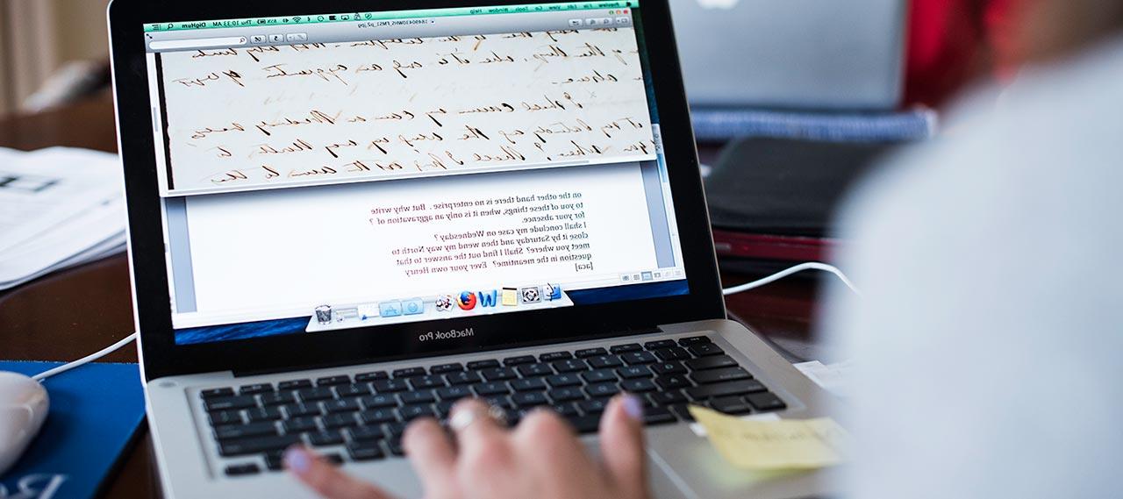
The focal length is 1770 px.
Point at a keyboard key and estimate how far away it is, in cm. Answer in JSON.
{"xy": [256, 445], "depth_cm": 83.6}
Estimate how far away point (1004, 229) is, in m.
0.60
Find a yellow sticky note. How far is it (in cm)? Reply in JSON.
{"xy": [774, 441], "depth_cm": 84.8}
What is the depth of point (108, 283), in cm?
112.4
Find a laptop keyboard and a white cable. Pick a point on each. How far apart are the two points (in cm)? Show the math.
Laptop keyboard: at (492, 381), depth ≈ 91.5 cm
White cable: at (789, 274), depth ≈ 113.1 cm
Gap across the image ≈ 18.9 cm
Depth gap = 113.1 - 91.5 = 21.6 cm
Straight-line distance = √(gap across the image² + depth gap²) = √(18.9² + 21.6²) = 28.7 cm
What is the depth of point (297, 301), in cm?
94.1
